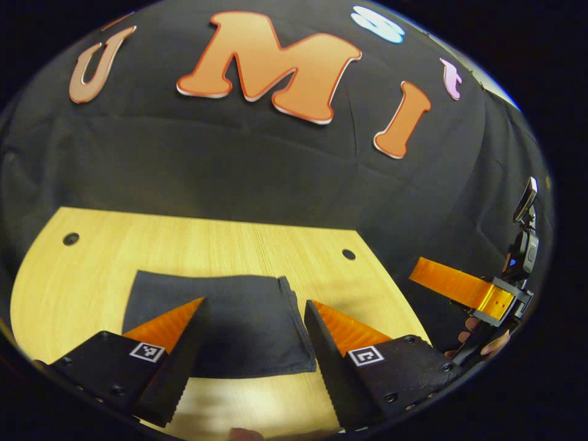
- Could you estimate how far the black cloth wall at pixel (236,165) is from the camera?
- 43.6 centimeters
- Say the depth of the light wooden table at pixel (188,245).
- 43.8 centimeters
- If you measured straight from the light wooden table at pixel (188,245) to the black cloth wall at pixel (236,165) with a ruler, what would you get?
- 25.8 centimeters
